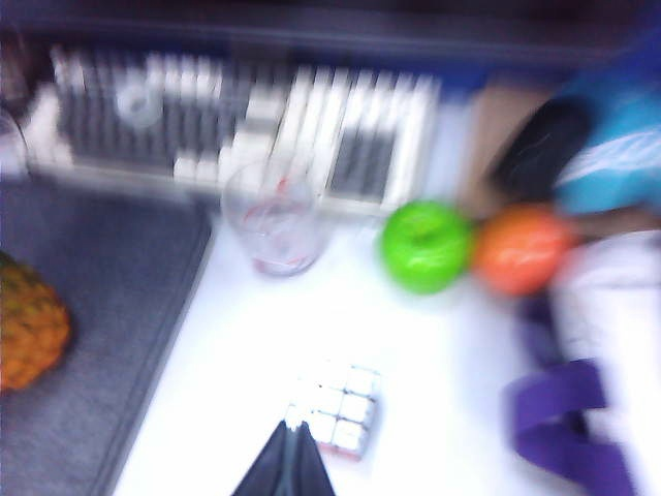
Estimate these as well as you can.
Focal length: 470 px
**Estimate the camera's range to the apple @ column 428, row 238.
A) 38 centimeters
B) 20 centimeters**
A

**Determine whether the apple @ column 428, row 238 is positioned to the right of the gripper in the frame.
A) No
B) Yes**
B

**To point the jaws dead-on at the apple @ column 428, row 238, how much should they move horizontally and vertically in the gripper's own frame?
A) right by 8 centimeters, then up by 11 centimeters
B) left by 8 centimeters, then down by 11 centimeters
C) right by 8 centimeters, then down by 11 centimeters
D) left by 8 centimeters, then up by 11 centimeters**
C

